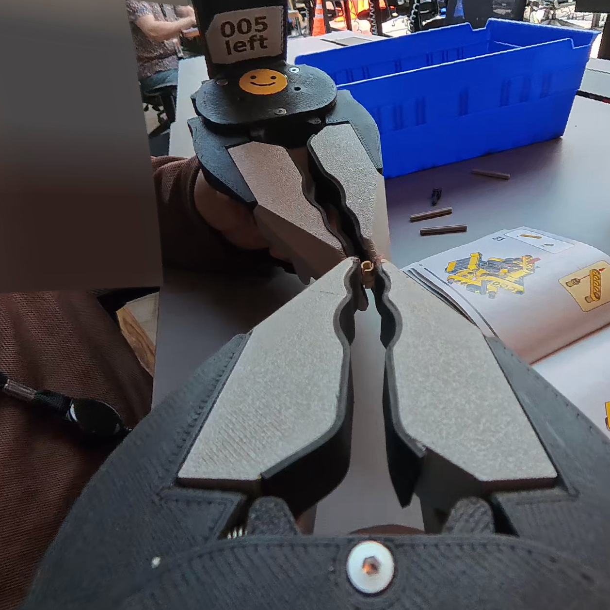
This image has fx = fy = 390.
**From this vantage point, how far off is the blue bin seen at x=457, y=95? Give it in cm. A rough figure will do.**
36

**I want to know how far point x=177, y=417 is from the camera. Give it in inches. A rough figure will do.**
3

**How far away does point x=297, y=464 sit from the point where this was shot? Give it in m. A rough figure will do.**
0.07

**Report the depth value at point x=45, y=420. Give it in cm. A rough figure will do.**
26

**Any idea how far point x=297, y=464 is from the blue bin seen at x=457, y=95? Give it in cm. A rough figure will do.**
41

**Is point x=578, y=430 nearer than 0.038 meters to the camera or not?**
No

